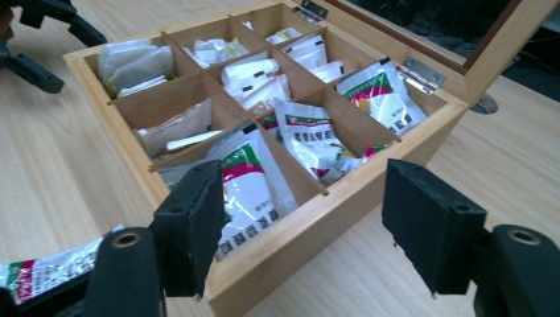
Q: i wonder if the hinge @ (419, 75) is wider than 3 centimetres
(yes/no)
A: no
